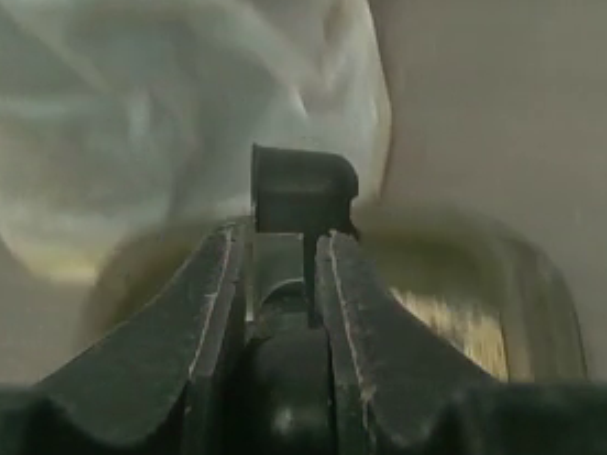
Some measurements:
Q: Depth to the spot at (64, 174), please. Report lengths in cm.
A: 50 centimeters
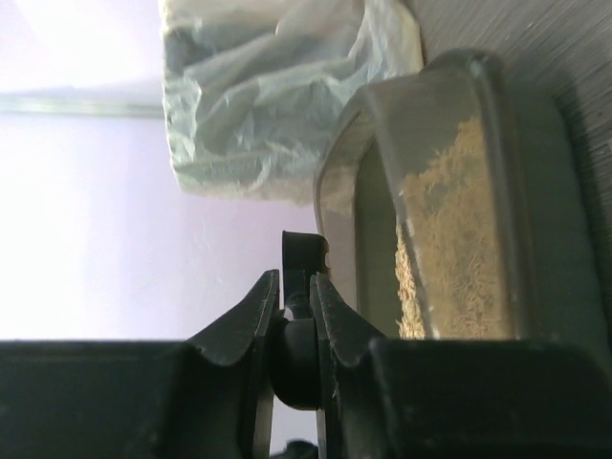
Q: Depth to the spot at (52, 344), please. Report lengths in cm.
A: 3 centimeters
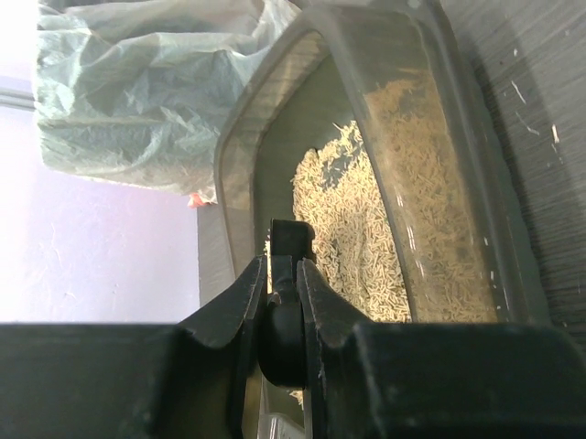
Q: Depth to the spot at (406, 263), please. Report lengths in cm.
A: 15 centimeters
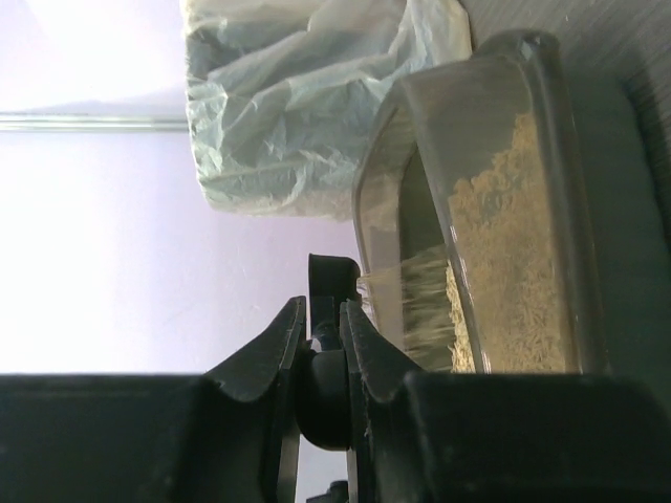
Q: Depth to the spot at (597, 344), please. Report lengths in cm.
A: 15 centimeters
